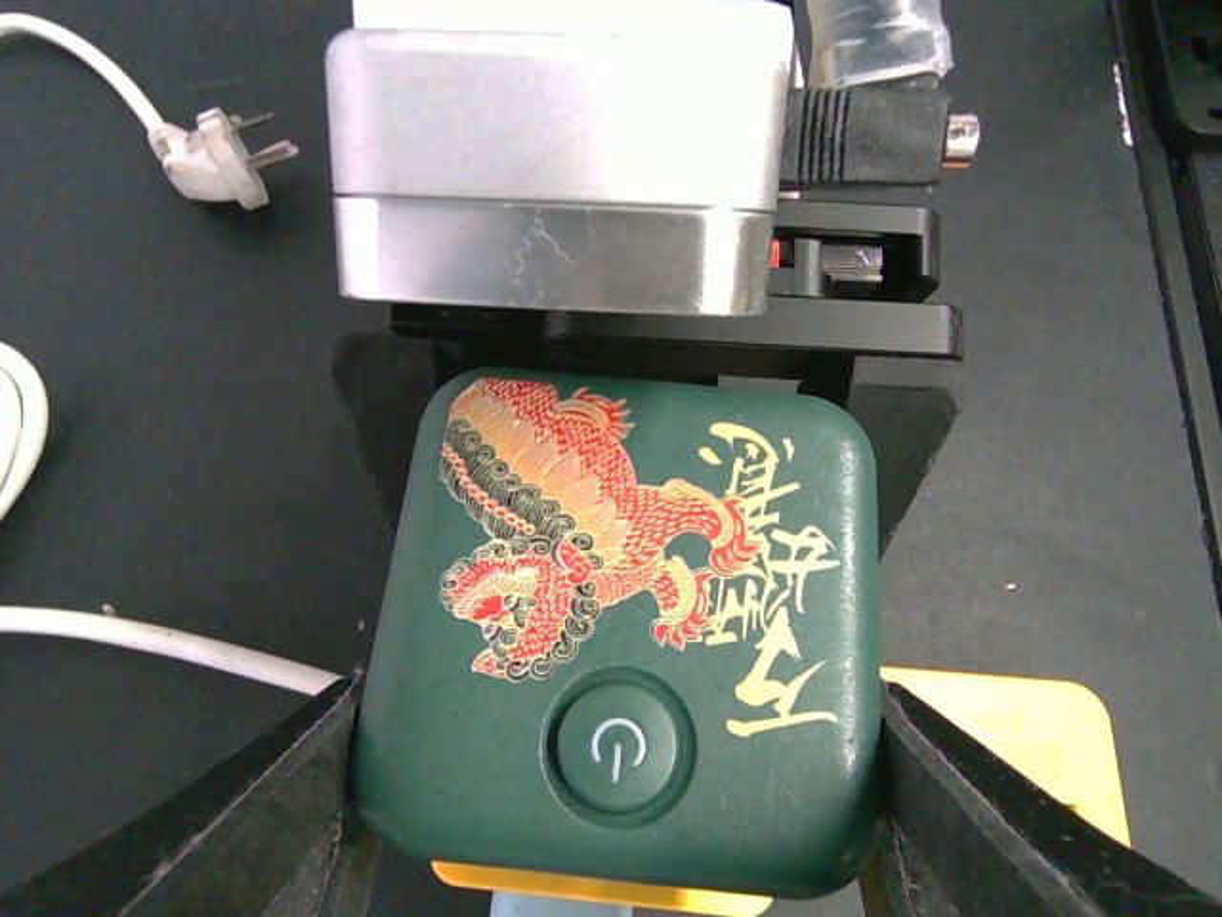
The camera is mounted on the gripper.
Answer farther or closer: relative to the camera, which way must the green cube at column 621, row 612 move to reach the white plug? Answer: farther
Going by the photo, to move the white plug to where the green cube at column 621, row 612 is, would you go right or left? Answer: right
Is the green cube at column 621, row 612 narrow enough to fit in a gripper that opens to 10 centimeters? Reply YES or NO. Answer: YES.
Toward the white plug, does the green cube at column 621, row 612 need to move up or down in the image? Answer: up
